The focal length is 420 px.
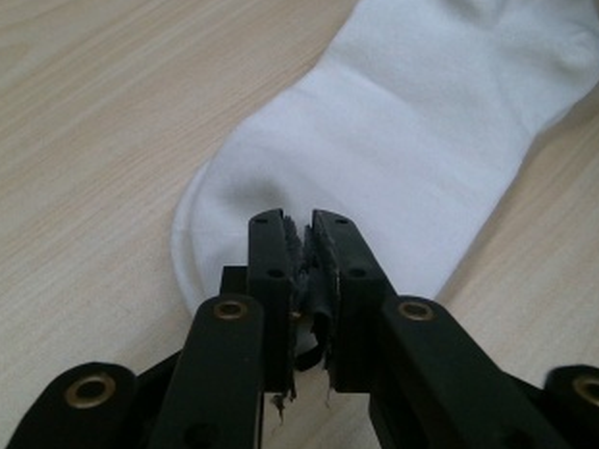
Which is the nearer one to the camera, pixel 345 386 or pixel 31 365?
pixel 345 386

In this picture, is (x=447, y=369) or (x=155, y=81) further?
(x=155, y=81)

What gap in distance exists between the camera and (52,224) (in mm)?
136

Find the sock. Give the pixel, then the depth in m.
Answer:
(391, 149), 0.137 m

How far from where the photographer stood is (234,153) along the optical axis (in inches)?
4.80

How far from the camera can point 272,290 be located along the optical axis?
0.250 ft

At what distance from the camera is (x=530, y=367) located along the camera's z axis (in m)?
0.13

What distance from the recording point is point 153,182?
0.482ft

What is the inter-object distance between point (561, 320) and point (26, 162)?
192 mm

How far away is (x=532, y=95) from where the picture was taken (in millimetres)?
156

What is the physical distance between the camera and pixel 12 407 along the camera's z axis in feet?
0.36

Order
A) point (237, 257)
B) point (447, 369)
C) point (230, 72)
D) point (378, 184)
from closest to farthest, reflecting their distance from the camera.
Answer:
point (447, 369), point (237, 257), point (378, 184), point (230, 72)

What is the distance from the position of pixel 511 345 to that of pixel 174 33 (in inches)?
6.99

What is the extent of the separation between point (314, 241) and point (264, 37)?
0.403ft

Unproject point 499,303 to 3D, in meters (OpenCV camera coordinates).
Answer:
(0.065, 0.026, 0.142)

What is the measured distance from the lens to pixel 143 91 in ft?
0.54

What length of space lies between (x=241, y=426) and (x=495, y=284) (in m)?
0.12

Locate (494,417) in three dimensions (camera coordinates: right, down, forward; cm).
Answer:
(2.3, 2.3, 5.1)
